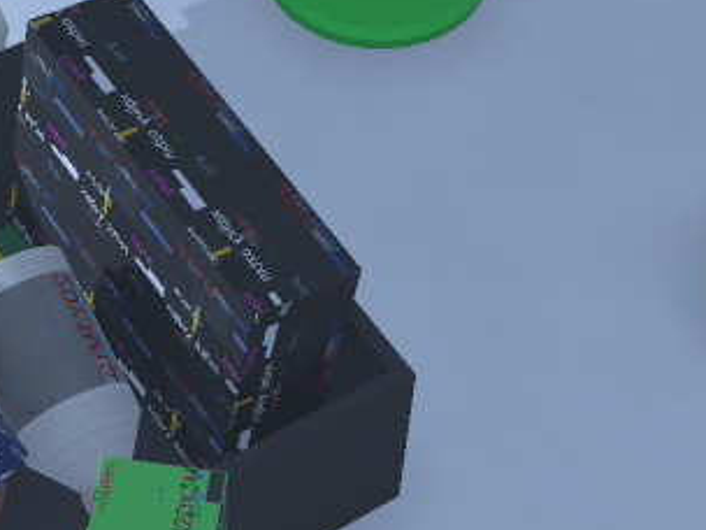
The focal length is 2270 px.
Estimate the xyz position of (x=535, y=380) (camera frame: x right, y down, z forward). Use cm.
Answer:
(10.2, 6.5, 129.5)

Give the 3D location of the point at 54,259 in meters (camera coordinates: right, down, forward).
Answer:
(-0.153, -0.003, 1.157)

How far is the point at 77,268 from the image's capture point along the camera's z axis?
123.5 cm

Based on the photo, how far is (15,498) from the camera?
1.226 metres

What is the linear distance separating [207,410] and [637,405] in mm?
266

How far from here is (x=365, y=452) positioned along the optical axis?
117.9 cm

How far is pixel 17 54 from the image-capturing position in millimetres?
1259

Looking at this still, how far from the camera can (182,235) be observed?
1.112 m

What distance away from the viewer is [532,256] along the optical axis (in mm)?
1346

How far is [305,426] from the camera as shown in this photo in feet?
3.695

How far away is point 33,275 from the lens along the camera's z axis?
114.3 centimetres

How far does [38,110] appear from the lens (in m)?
1.205

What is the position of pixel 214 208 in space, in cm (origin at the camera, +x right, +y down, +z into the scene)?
(-6.8, -2.8, 111.7)
